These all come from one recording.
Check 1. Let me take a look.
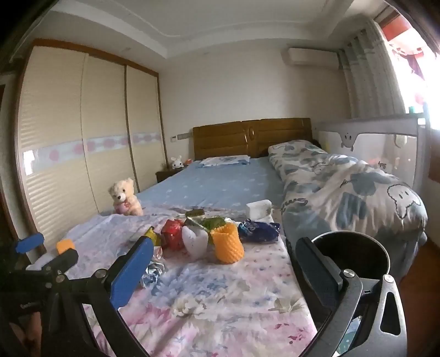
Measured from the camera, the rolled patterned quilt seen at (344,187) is 52.0 cm away.
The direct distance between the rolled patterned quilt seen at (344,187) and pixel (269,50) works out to 256.8 cm.
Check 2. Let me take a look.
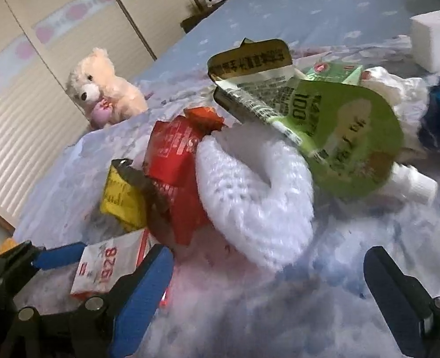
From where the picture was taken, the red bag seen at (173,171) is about 17.1 cm away.
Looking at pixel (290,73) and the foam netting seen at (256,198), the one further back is pixel (290,73).
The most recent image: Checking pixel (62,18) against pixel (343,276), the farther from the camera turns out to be pixel (62,18).
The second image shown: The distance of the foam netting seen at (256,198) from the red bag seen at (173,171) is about 7.2 cm.
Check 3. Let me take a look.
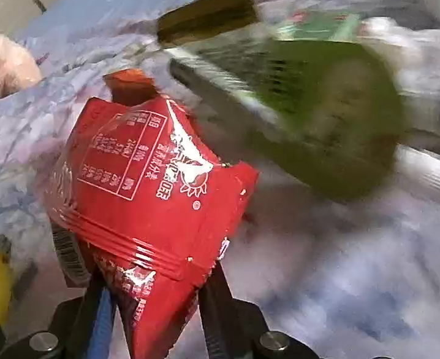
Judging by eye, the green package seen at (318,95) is 13.4 cm from the camera.
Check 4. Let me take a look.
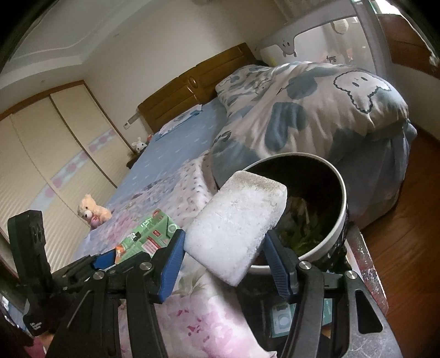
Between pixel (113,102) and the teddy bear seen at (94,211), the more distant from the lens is pixel (113,102).
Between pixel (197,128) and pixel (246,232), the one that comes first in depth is pixel (246,232).
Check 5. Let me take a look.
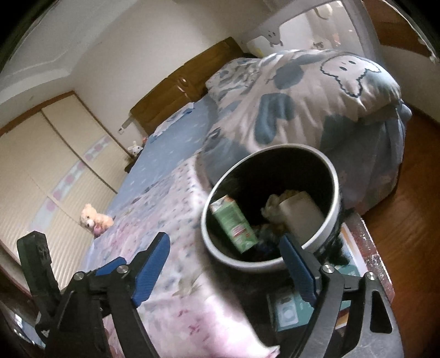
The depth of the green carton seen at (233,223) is 24.8 cm.
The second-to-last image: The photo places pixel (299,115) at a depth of 32.0 cm.
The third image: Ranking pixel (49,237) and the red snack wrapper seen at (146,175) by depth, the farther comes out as pixel (49,237).
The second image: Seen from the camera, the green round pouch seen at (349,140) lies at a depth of 11.5 cm.
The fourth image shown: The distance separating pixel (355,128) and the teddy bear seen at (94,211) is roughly 103.8 cm.
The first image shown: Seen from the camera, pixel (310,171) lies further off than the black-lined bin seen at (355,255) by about 75.3 cm.
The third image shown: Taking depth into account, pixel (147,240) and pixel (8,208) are 22.0 cm apart.
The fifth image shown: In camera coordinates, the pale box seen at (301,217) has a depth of 21.9 cm.
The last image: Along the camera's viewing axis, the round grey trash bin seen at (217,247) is 22.0 cm out.
